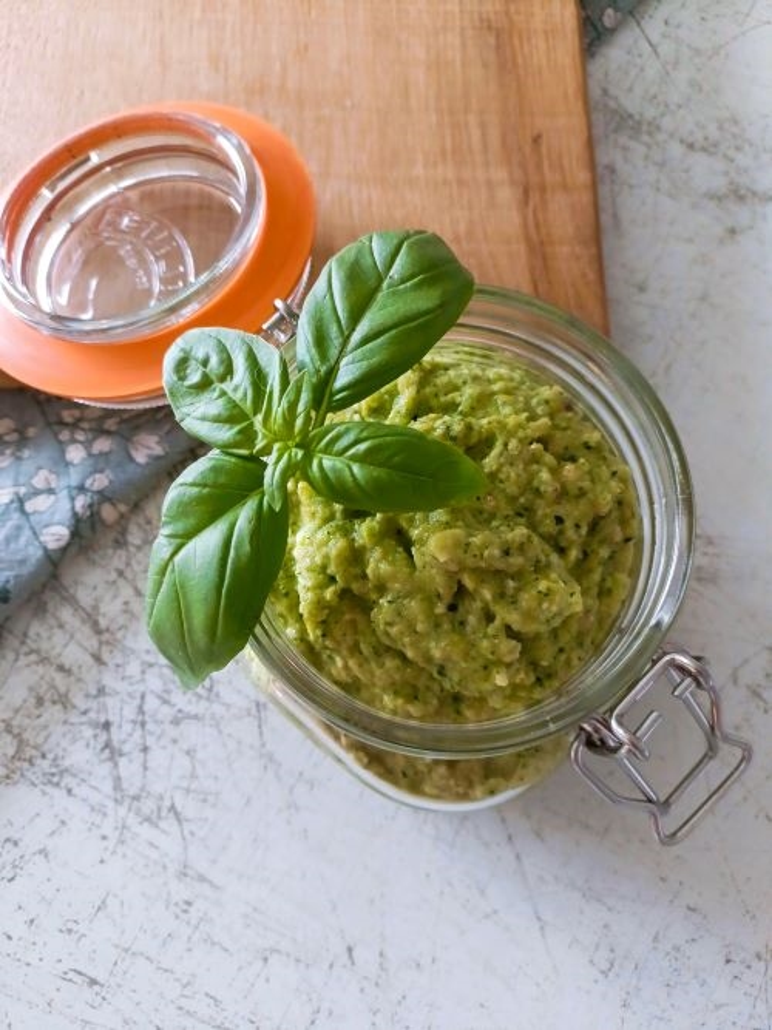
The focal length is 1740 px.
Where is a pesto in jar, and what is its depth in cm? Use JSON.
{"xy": [471, 558], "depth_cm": 35.7}
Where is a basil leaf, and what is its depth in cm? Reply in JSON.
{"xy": [212, 562], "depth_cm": 35.4}
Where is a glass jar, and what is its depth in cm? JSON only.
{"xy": [599, 677], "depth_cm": 37.4}
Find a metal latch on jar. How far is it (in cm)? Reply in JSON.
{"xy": [638, 749], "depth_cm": 37.8}
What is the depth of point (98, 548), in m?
0.473
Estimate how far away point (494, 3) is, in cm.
51.3
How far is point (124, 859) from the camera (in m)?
0.444
